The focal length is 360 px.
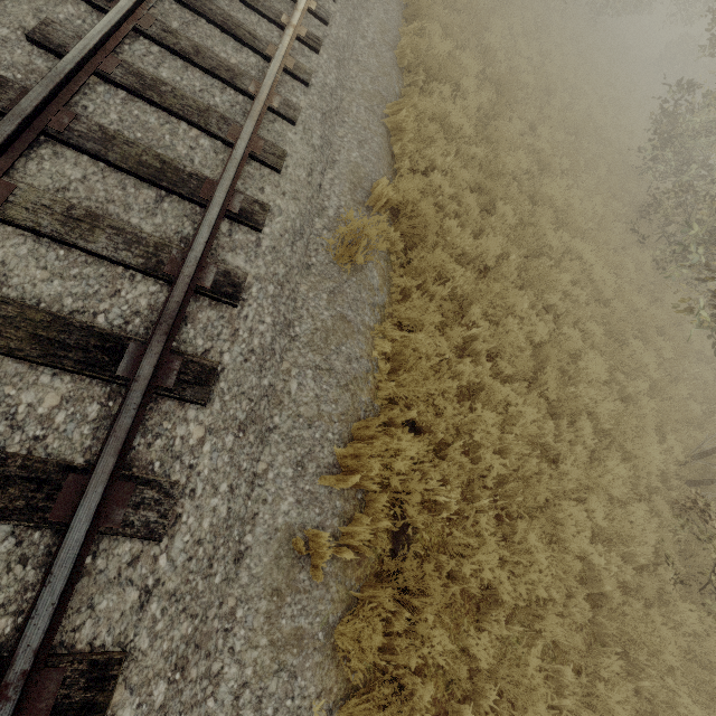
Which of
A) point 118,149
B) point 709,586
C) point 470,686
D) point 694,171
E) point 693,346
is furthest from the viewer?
point 694,171

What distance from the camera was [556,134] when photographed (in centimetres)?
1127

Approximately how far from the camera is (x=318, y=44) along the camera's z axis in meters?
5.72

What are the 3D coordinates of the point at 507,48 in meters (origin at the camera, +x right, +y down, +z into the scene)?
(5.06, -10.48, 12.13)

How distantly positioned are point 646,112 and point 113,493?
30785 mm

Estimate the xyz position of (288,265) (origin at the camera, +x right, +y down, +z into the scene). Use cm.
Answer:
(-77, -102, 396)

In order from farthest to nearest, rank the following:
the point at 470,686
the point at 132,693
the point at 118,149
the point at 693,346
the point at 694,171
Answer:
the point at 694,171
the point at 693,346
the point at 470,686
the point at 118,149
the point at 132,693

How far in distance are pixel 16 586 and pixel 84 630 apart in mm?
464

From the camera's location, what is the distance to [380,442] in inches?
140

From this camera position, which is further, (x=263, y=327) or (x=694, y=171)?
(x=694, y=171)

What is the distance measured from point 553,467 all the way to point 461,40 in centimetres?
1206

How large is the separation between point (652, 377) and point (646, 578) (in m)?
4.65

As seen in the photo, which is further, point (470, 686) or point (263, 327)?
point (470, 686)

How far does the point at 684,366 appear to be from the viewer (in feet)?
31.0

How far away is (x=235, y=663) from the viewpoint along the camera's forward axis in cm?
255

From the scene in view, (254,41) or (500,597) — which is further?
(254,41)

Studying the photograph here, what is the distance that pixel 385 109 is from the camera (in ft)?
21.1

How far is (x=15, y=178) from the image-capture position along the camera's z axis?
288 cm

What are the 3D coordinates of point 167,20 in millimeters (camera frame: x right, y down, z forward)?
(-2325, -4111, 4363)

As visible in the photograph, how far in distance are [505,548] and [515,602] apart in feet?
1.79

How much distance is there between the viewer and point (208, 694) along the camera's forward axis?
7.95ft

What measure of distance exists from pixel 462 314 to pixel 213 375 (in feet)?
14.7

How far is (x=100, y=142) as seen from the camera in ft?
10.8
